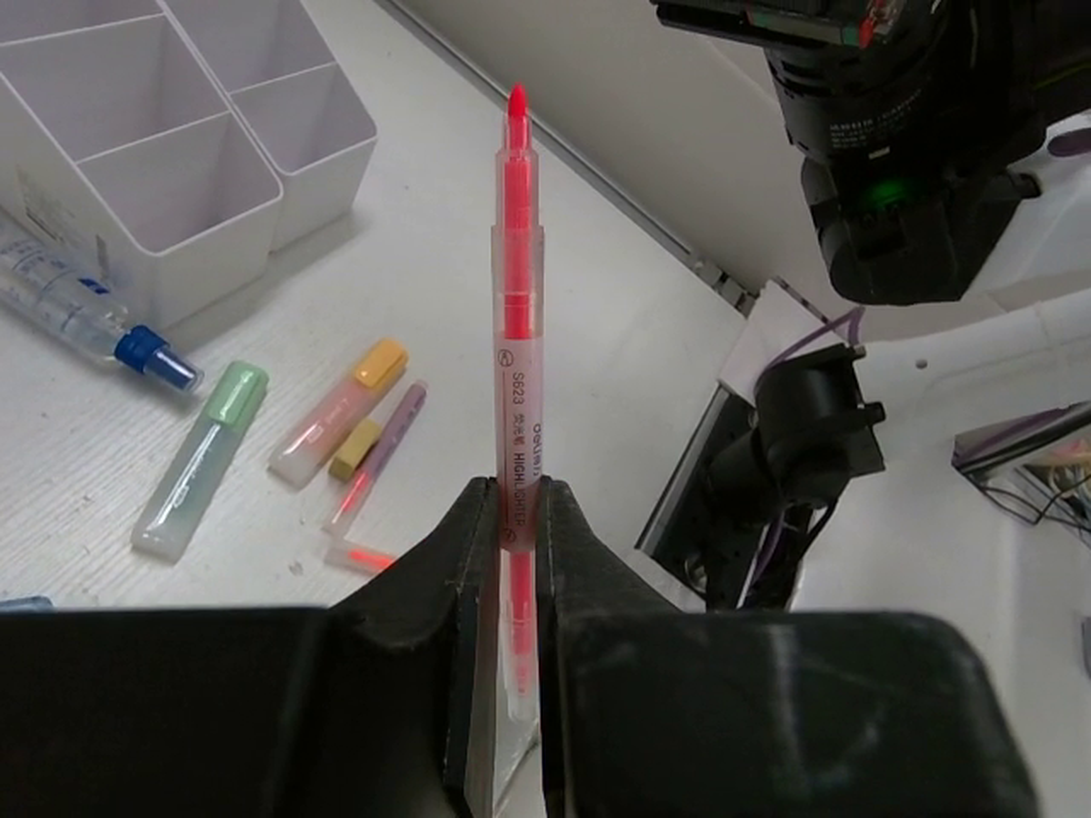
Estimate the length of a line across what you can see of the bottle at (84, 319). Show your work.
Physical span ≈ 3.6 cm
Opposite edges: (66, 345), (106, 290)
Span in the image = √((106 - 66)² + (345 - 290)²) = 68 px
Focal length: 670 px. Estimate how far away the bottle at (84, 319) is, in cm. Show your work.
Distance from the camera = focal length × physical span / span in the image = 670 × 3.6 / 68 = 35.5 cm
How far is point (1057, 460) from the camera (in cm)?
74.1
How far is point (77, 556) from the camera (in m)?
0.310
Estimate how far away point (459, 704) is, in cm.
6.6
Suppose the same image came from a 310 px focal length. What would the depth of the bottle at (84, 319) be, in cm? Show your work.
Distance from the camera = focal length × physical span / span in the image = 310 × 3.6 / 68 = 16.4 cm
